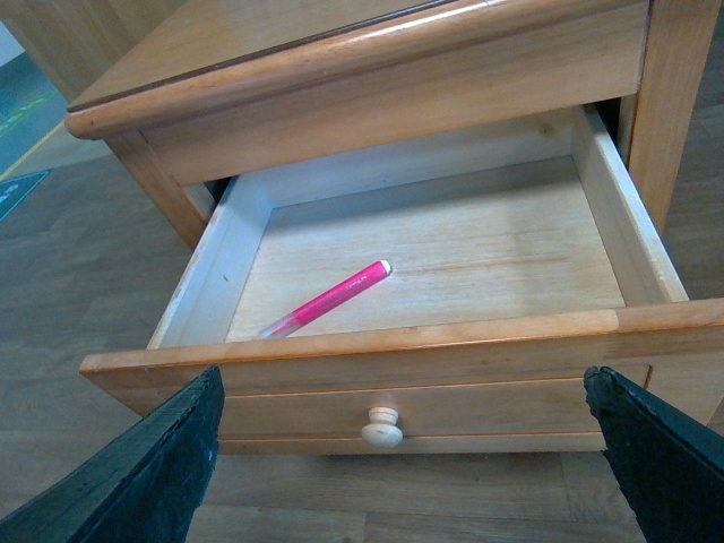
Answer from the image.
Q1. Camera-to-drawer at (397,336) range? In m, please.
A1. 0.234

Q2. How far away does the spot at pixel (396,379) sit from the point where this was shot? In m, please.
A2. 0.251

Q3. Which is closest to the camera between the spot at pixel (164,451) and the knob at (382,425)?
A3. spot at pixel (164,451)

